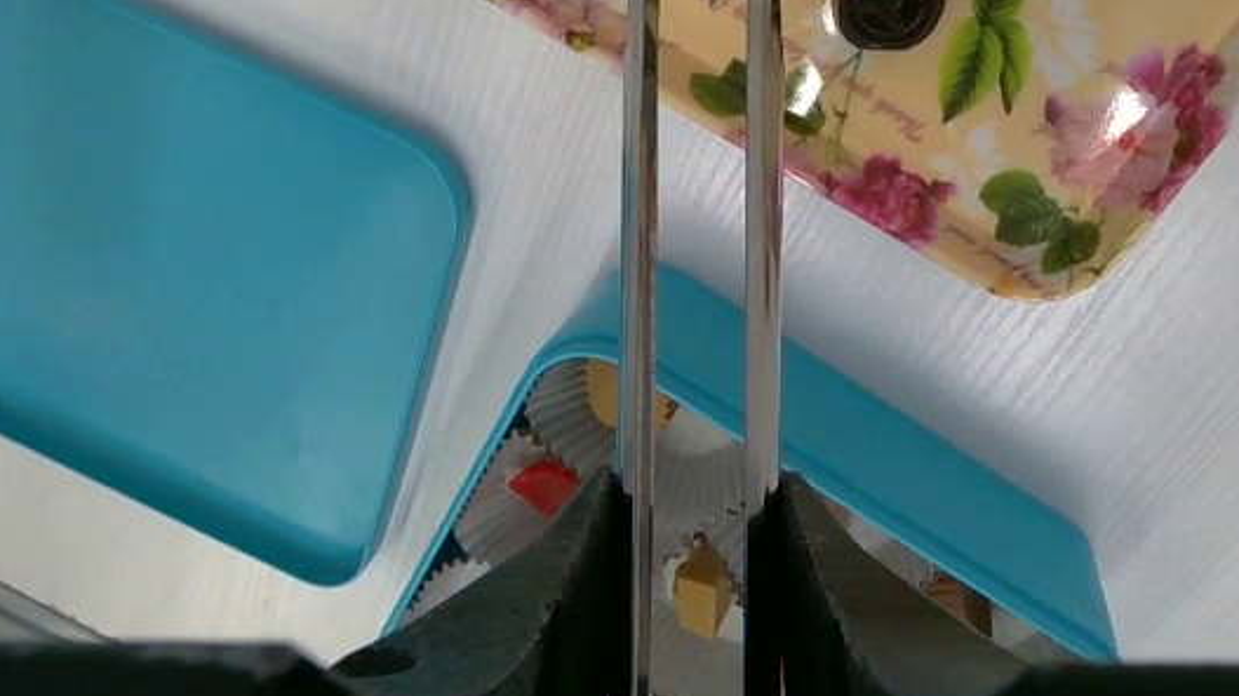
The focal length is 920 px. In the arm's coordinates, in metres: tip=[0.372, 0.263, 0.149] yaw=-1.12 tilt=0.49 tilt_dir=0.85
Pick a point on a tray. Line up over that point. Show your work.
Tray: pixel (212, 255)
Where the gripper would land: (798, 254)
Gap right in the picture ~ -0.197 m
Gap up in the picture ~ -0.014 m
Picture right, in the arm's axes = (cos(yaw), sin(yaw)) = (cos(-1.12), sin(-1.12)) = (0.436, -0.900)
Picture up, in the arm's axes = (-sin(yaw), cos(yaw)) = (0.900, 0.436)
Move = gap right * picture right + gap up * picture up = -0.197 * (0.436, -0.900) + (-0.014) * (0.900, 0.436) = (-0.098, 0.171) m
Target = tip + move = (0.372, 0.263) + (-0.098, 0.171) = (0.274, 0.434) m
Distance to move = sqrt((-0.098)**2 + 0.171**2) = 0.197 m
Lined up to begin with (within 0.02 m)? 0.197 >= 0.02, so no
